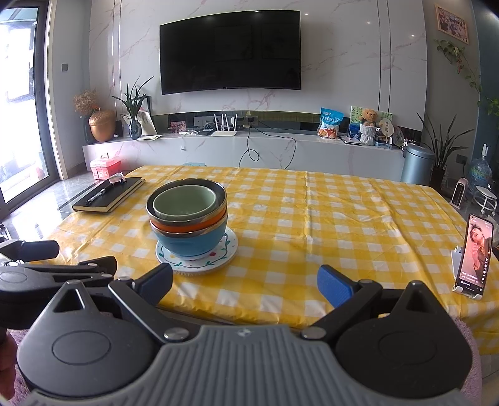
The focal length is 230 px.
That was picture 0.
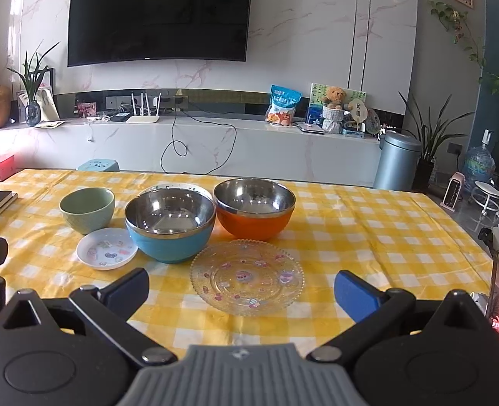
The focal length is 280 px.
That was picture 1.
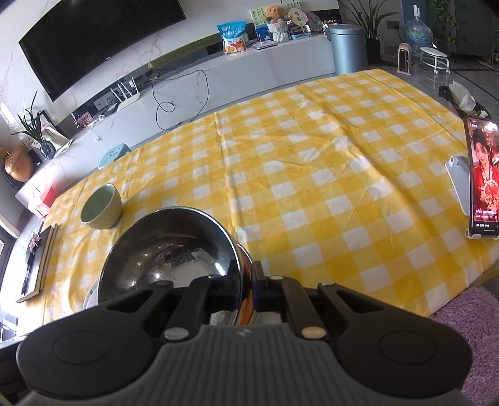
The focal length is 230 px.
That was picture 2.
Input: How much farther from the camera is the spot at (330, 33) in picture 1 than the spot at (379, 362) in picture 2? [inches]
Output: 61.0 inches
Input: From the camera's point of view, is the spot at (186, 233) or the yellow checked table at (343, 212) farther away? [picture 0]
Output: The yellow checked table at (343, 212)
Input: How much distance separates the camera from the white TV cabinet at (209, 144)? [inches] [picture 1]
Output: 65.0 inches
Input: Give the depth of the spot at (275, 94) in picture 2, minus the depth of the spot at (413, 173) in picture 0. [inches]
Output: -33.6 inches
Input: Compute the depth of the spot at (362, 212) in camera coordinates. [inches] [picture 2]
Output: 10.9 inches
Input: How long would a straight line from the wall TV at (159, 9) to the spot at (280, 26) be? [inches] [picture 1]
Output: 30.1 inches
